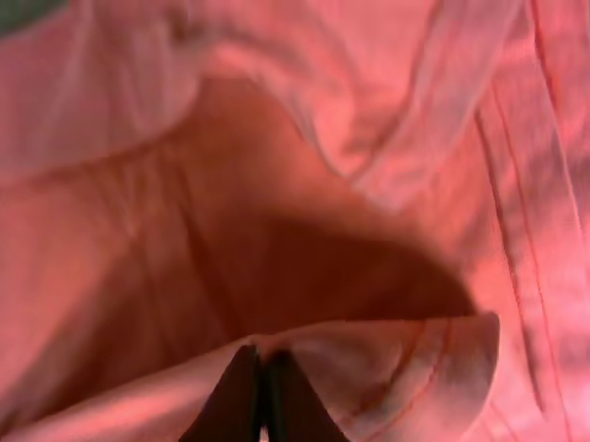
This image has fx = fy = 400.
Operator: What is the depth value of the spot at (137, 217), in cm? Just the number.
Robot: 16.9
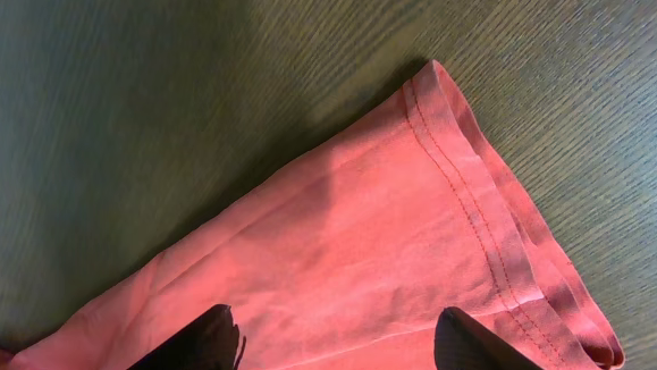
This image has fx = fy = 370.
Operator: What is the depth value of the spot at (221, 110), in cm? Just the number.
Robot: 23.5
